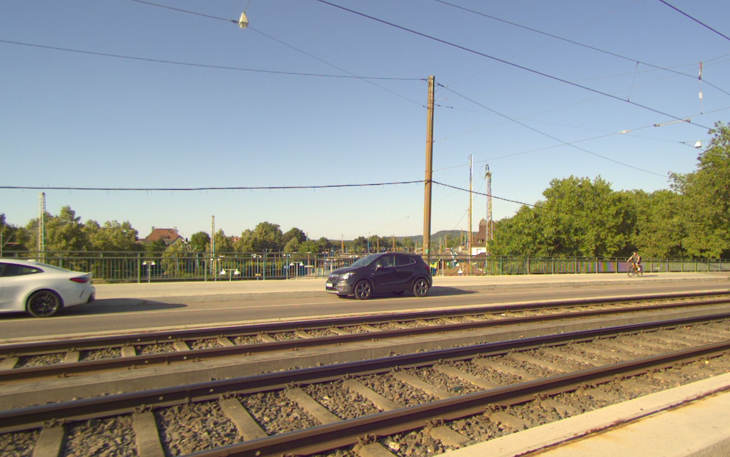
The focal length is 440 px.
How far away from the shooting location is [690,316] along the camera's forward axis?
9.09m

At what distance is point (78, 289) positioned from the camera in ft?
37.2

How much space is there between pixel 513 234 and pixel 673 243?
86.7 ft

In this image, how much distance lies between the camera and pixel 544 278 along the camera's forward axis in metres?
24.1

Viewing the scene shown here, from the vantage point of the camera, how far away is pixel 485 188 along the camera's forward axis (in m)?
51.3

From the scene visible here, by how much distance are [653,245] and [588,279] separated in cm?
3027

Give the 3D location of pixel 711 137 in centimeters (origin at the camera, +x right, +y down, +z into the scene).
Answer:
(4115, -1038, 5260)

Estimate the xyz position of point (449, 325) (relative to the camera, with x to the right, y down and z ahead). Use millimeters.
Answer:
(1492, 1644, 7729)

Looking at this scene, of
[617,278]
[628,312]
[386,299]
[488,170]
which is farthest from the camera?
[488,170]

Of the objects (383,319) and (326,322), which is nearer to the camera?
(326,322)

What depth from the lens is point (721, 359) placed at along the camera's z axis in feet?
19.2

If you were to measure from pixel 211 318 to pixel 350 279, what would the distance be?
6.28 m

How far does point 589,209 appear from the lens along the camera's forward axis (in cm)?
7562

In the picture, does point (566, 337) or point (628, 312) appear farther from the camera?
point (628, 312)

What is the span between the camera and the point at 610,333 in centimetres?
752

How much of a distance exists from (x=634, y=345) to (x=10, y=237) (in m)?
95.1

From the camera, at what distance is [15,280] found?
1064 cm

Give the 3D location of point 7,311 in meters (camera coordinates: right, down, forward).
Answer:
(-9.01, 2.01, 11.13)

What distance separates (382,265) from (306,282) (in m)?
3.78

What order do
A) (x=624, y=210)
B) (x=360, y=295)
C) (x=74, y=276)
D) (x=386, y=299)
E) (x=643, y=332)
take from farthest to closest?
(x=624, y=210)
(x=360, y=295)
(x=386, y=299)
(x=74, y=276)
(x=643, y=332)

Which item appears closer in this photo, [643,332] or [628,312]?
[643,332]

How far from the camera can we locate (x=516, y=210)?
40.3 meters

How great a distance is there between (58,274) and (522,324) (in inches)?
434
